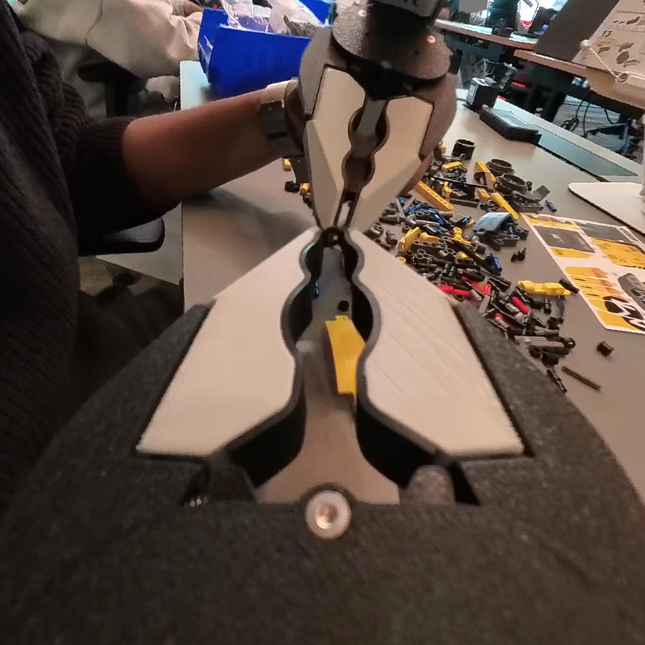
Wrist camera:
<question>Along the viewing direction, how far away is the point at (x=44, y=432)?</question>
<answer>Around 8.1 inches.</answer>
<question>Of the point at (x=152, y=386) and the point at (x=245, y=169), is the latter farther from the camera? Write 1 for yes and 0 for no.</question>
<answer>1</answer>
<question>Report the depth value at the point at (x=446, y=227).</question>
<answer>The depth is 14.5 inches.</answer>
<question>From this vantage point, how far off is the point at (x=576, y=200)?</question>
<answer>Estimated at 18.6 inches.</answer>
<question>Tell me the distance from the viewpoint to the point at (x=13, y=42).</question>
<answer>Looks like 7.7 inches.</answer>
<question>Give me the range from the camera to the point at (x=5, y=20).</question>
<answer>The point at (x=5, y=20) sits about 7.4 inches away.</answer>
